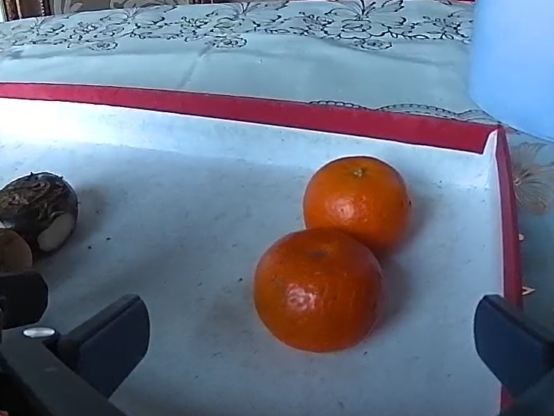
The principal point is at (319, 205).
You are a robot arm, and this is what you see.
1. position of the tangerine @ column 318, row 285 wrt camera, x right, y up, z backward, units millimetres?
2, -37, -169
